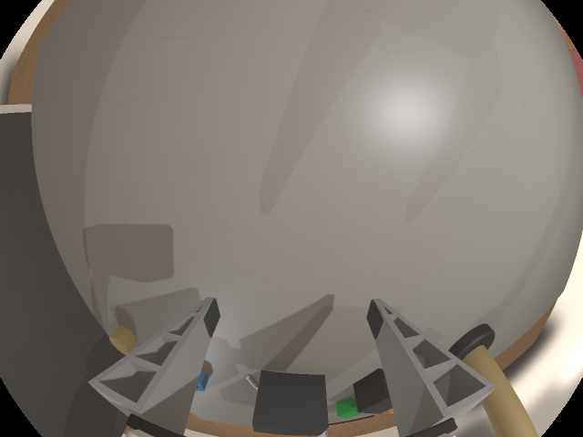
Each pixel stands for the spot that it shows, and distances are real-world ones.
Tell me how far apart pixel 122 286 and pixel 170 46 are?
0.767 ft

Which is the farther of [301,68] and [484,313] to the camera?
[484,313]

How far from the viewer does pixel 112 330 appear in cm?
19.9

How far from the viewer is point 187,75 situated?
0.106m

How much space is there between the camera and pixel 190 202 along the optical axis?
5.24 inches

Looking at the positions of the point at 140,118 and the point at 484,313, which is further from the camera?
the point at 484,313

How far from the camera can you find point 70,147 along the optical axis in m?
0.120

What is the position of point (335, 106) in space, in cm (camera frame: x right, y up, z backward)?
(2.7, 6.8, -11.1)

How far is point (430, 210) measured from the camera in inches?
5.02

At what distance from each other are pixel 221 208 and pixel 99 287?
220 mm

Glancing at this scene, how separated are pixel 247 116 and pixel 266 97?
1.7cm

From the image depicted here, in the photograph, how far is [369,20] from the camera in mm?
89

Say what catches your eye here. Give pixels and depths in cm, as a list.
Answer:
- box [291,404]: 14.7 cm
- cylinder [123,340]: 17.1 cm
- cube [373,393]: 16.1 cm

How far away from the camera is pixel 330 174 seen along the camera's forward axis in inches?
4.89

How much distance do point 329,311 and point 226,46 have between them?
0.213 metres

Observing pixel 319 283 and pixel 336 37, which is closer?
pixel 336 37

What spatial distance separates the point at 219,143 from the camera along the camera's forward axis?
121 millimetres

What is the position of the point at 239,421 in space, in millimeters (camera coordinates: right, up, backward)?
(-108, -420, -267)
